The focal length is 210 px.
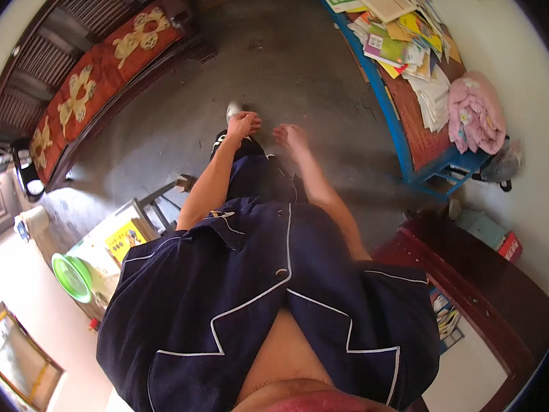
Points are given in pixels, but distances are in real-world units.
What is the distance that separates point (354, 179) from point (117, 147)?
168.6 centimetres

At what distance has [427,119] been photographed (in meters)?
0.805

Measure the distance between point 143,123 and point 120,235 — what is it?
79.2cm

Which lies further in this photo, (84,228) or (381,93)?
(84,228)

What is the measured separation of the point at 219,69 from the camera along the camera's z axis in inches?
43.47

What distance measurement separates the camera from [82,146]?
1017 millimetres

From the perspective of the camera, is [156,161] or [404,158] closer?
[404,158]

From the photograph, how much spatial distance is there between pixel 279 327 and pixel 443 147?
1320 millimetres

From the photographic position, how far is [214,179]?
41.6 cm

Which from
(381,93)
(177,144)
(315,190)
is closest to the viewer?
(315,190)

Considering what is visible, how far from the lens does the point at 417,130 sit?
2.849 feet

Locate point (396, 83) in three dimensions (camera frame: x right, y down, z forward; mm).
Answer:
(611, -594, 781)

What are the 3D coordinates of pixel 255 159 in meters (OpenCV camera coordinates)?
(-0.051, -0.128, 0.571)

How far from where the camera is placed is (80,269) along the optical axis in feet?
2.623

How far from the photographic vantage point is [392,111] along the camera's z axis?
2.774 feet

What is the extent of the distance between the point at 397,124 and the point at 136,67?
1364 millimetres

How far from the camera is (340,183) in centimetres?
141.3

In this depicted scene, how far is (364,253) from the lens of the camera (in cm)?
34.2

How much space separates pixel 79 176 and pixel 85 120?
24.51 inches

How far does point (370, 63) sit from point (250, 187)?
2.886ft

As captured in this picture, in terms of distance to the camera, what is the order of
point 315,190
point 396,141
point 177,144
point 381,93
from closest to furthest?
point 315,190 < point 381,93 < point 396,141 < point 177,144

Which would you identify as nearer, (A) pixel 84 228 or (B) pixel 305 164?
(B) pixel 305 164

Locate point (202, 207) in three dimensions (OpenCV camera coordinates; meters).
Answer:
(-0.132, 0.003, 0.373)
